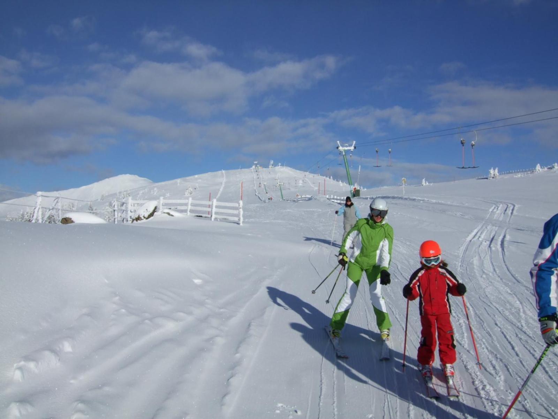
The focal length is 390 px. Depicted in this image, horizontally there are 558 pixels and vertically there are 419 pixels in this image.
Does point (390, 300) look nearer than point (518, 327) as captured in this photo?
No

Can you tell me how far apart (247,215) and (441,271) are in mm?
26516

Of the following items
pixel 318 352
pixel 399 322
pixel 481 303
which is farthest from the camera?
pixel 481 303

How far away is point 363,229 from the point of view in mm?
5465

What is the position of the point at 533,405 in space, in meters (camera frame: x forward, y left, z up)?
(3.65, -2.39, -1.83)

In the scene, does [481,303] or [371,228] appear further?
[481,303]

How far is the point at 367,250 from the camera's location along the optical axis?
17.8 ft

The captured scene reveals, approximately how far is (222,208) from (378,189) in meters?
29.4

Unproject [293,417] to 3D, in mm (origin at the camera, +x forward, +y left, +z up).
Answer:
(3523, -131, -1884)

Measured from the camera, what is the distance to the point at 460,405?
372 cm

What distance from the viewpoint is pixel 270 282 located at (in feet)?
28.9

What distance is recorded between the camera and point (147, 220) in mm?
20359

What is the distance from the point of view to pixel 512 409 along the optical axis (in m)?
3.60

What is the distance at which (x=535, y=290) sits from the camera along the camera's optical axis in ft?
10.5

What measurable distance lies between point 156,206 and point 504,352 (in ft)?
64.6

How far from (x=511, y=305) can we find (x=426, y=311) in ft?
12.6

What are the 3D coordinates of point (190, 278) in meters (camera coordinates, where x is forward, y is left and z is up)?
(7.71, 1.75, -1.37)

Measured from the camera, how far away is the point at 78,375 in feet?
12.4

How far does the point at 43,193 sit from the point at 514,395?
15.7 m

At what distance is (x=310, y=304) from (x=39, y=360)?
4.56 meters

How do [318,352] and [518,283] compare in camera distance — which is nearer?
[318,352]

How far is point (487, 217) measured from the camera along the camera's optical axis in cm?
2162

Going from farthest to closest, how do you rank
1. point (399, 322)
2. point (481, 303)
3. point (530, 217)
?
point (530, 217)
point (481, 303)
point (399, 322)
